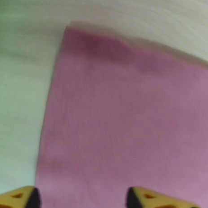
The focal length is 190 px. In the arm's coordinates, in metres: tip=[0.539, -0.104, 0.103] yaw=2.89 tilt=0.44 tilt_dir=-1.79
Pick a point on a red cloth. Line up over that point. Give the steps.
Red cloth: pixel (150, 132)
Going straight down, the gripper lands at: (85, 149)
Offset right in the picture ≈ 0.063 m
Offset up in the picture ≈ 0.015 m
Picture right, in the arm's axes = (cos(yaw), sin(yaw)) = (cos(2.89), sin(2.89)) = (-0.969, 0.249)
Picture up, in the arm's axes = (-sin(yaw), cos(yaw)) = (-0.249, -0.969)
Move = offset right · picture right + offset up · picture up = 0.063 · (-0.969, 0.249) + 0.015 · (-0.249, -0.969) = (-0.065, 0.001) m
New position = tip + move = (0.539, -0.104) + (-0.065, 0.001) = (0.474, -0.103) m
Length of the move = √((-0.065)² + 0.001²) = 0.065 m
Lined up before the move (within 0.02 m)? 0.065 ≥ 0.02, so no
